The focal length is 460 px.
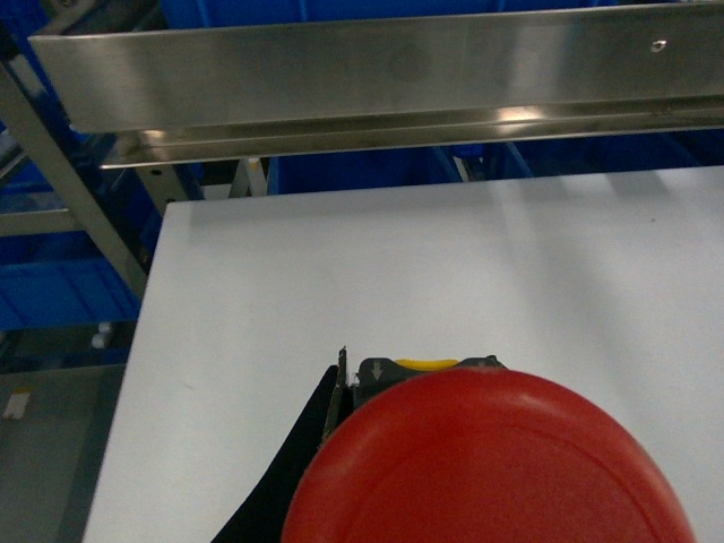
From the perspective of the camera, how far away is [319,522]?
61 mm

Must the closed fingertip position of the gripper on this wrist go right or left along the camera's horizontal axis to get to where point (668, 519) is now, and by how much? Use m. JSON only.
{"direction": "right", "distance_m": 0.032}

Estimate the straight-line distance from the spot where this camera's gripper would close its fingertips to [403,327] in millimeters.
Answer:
279

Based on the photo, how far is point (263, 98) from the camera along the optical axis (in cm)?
34.3

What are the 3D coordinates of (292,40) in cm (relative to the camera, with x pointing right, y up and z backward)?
(-5.4, 16.8, -31.3)

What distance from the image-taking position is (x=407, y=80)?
1.107 ft

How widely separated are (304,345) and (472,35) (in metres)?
0.263

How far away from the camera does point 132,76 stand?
0.333m

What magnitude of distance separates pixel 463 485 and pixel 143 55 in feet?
1.199

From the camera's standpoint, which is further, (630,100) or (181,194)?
(181,194)

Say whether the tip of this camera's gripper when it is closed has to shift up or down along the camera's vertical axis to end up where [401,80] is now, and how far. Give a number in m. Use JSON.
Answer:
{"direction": "up", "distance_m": 0.173}

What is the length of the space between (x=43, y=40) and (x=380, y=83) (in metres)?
0.237

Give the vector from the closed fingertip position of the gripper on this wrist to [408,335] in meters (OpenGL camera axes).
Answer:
(0.023, -0.020, -0.274)

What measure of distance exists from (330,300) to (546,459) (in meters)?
0.336

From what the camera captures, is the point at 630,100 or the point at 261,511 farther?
the point at 630,100

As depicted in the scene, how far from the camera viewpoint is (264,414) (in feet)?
1.115

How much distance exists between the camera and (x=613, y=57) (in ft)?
1.107

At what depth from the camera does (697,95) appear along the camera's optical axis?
1.199ft

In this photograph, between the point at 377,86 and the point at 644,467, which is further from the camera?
the point at 377,86

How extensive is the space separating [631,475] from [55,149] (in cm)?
60.4

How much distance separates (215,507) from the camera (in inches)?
11.93

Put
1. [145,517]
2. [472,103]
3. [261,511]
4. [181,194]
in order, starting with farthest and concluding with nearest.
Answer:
[181,194] → [472,103] → [145,517] → [261,511]

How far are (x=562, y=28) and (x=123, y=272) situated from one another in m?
0.624

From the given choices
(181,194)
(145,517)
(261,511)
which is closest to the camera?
(261,511)

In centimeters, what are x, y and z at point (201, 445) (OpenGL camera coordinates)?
(-12.1, -11.7, -32.8)

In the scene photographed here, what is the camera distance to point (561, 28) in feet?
1.047

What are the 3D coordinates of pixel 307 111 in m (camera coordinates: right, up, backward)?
(-0.049, 0.133, -0.351)
